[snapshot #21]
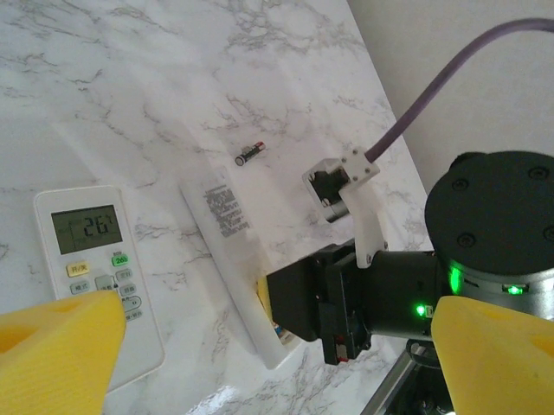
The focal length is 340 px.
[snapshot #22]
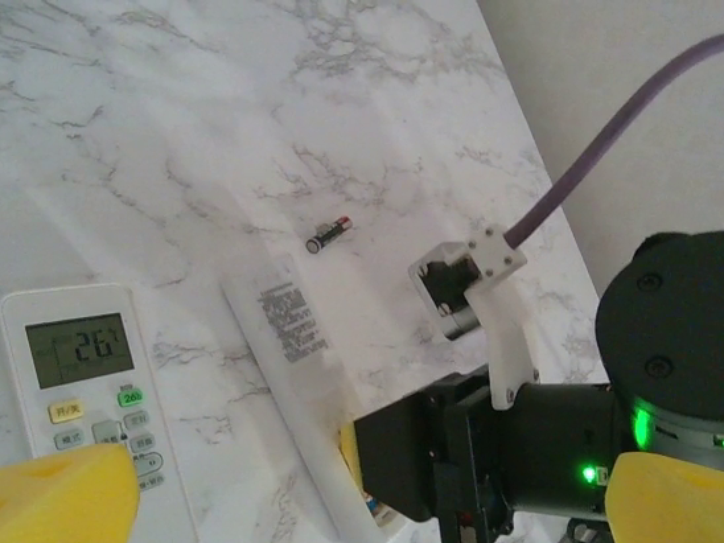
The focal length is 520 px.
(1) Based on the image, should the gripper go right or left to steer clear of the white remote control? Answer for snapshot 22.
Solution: right
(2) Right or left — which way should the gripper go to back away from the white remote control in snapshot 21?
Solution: right
